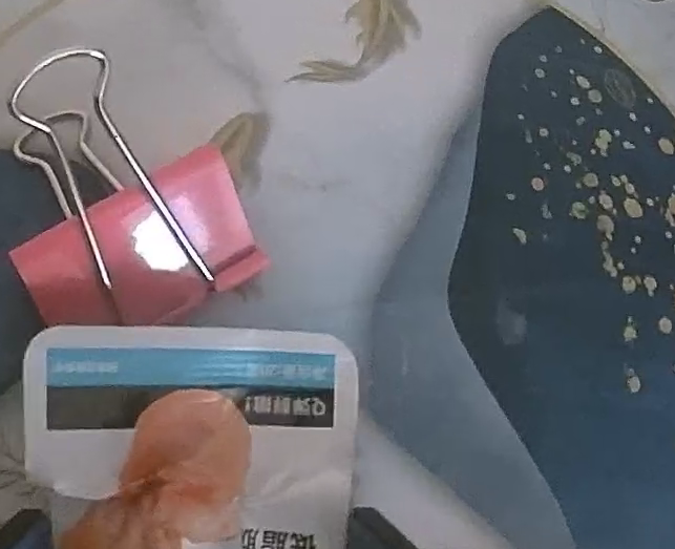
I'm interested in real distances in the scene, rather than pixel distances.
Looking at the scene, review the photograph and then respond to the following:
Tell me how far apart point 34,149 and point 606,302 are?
154mm

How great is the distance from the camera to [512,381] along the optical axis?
0.187 metres

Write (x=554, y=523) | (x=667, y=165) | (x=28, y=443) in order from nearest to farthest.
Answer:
1. (x=28, y=443)
2. (x=554, y=523)
3. (x=667, y=165)

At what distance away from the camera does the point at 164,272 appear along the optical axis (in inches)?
6.64

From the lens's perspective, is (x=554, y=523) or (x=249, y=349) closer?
(x=249, y=349)

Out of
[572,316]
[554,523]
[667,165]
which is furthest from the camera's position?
[667,165]

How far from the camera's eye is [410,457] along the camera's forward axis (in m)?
0.176

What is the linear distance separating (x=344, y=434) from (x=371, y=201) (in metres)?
0.070

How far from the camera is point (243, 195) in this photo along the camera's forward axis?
0.634 ft

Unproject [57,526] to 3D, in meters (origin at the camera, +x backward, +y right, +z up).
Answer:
(-0.124, -0.048, -0.044)

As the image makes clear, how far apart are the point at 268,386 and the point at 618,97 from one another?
151 mm

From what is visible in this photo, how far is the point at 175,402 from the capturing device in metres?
0.137

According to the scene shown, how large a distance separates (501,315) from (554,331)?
0.049 feet

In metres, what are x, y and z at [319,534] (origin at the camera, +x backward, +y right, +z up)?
(-0.139, -0.002, -0.048)

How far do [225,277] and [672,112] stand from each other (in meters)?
0.153

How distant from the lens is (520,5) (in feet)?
0.771

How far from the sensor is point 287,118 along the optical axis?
0.204m

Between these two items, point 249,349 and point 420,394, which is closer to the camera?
point 249,349

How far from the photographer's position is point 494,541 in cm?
17.1

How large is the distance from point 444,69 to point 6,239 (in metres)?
0.129

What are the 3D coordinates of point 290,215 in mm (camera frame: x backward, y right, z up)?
(-193, -12, 15)

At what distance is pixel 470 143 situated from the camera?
211 mm

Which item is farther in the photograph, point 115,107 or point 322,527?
point 115,107
